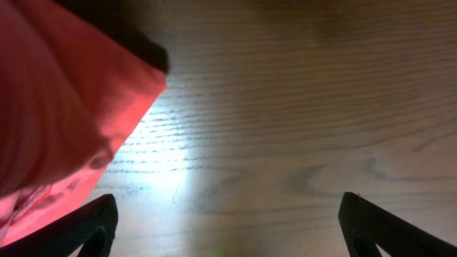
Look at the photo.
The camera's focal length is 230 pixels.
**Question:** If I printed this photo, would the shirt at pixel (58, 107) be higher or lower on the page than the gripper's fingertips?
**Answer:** The shirt at pixel (58, 107) is higher in the photo.

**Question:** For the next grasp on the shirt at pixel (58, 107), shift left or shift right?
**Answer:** Left for the shirt at pixel (58, 107).

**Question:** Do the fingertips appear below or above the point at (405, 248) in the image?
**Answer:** The fingertips appear above the point at (405, 248) in the image.

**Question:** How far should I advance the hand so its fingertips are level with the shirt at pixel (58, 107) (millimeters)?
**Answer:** 56 mm along the approach axis.

